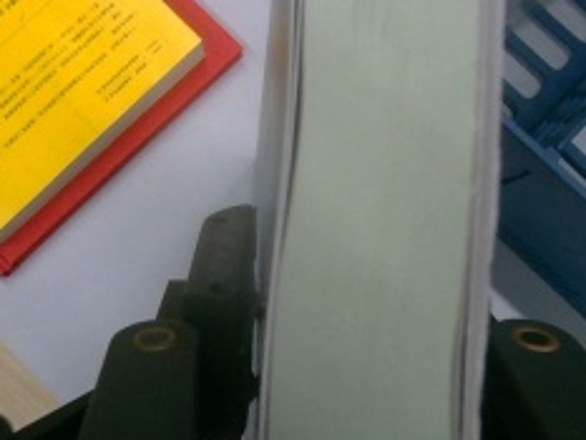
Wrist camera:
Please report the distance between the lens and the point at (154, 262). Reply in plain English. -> It's 11.4 inches away.
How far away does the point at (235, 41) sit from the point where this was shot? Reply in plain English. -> Approximately 11.5 inches.
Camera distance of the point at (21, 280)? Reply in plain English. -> The depth is 11.2 inches.
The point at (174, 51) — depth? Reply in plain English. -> 10.7 inches.
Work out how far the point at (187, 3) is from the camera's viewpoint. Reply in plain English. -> Maybe 11.6 inches.
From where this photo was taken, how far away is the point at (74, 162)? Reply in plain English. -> I'd say 10.5 inches.
